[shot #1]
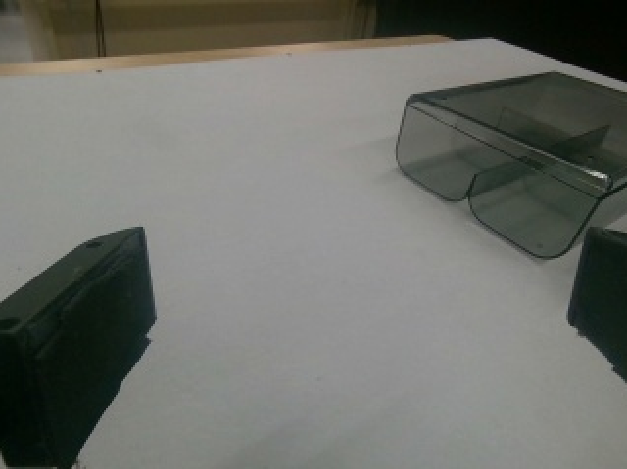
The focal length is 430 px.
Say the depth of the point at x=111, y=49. ~48.1in
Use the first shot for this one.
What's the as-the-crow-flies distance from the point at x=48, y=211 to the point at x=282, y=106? ~8.4in
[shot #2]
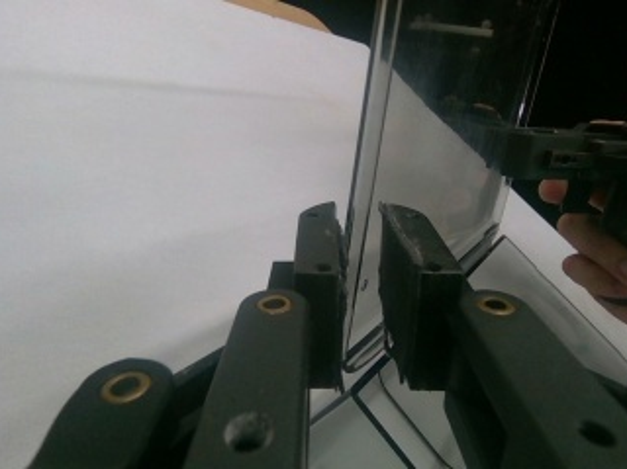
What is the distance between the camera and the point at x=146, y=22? ~11.0in
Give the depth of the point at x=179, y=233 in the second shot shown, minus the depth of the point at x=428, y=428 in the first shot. 1.3in
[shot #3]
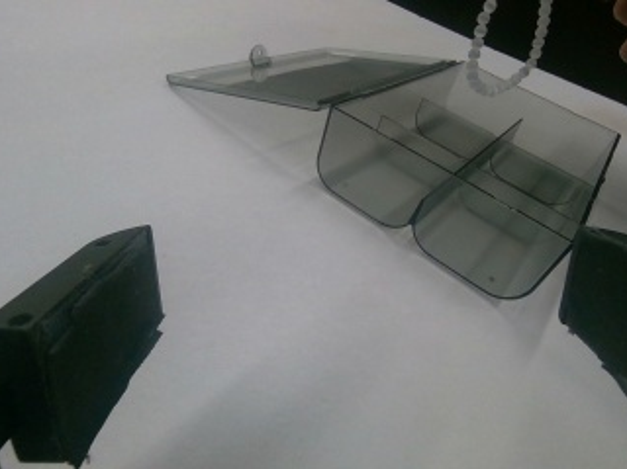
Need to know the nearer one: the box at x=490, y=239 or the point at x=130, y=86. the box at x=490, y=239
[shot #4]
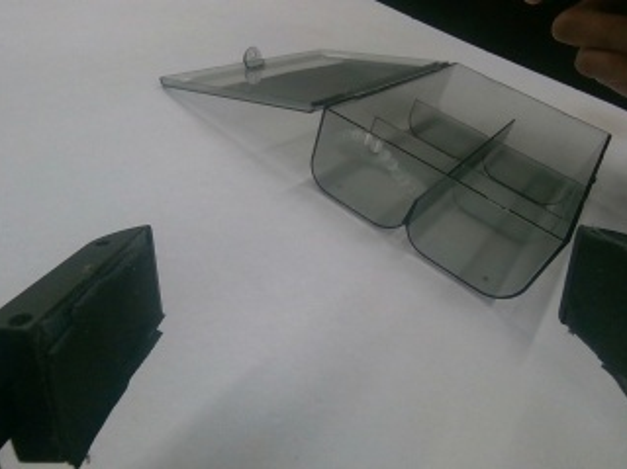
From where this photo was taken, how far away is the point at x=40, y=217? ~6.6in
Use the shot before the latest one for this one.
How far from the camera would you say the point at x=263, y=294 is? ~6.5in
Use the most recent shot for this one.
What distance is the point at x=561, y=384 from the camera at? ~6.6in
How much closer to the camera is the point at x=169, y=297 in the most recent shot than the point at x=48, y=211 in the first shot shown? 2.0in
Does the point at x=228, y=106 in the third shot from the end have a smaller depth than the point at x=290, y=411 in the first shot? no
